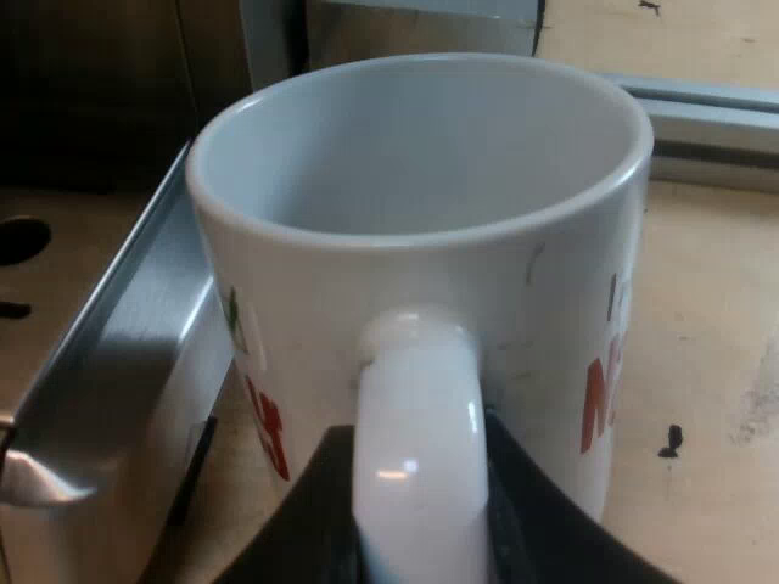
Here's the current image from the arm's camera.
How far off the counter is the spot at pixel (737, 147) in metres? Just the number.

0.021

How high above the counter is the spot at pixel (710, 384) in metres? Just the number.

0.000

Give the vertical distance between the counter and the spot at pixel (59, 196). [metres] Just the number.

0.057

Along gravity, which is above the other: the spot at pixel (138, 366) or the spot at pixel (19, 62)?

spot at pixel (19, 62)

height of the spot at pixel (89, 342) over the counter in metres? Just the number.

0.056

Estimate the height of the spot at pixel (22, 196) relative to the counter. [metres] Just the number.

0.056

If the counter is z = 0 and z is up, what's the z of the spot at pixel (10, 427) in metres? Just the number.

0.057

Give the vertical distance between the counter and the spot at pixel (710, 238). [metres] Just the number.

0.000

